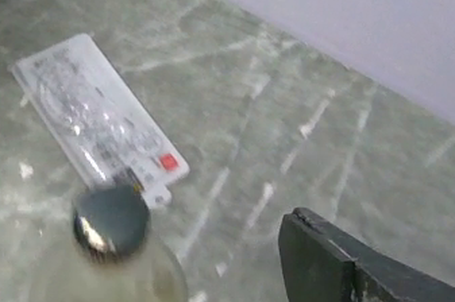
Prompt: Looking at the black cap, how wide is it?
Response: About 2.7 cm.

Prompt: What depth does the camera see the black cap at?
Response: About 21.1 cm.

